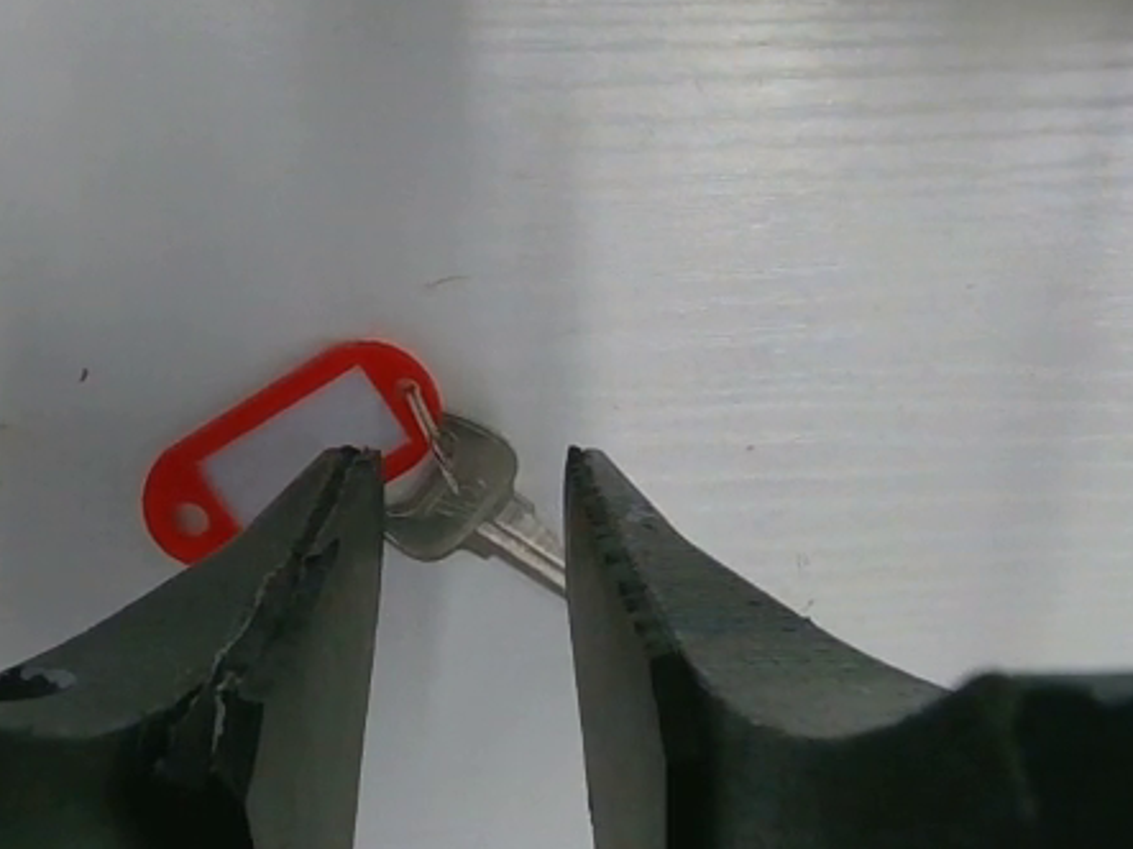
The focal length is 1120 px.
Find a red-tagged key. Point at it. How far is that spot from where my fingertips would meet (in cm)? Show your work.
Where the fingertips would meet: at (471, 474), depth ~ 14.9 cm
Red-tagged key: at (336, 402), depth ~ 16.8 cm
Ahead = object depth - fingertip depth = 16.8 - 14.9 = 1.9 cm
Right of the fingertips ~ -2.1 cm
Down from the fingertips ~ -0.8 cm
Straight-line distance = sqrt(ahead**2 + right**2 + down**2) = sqrt(1.9**2 + (-2.1)**2 + (-0.8)**2) = 2.9 cm
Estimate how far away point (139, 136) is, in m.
0.15
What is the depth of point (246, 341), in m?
0.16
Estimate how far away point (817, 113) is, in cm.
16.4
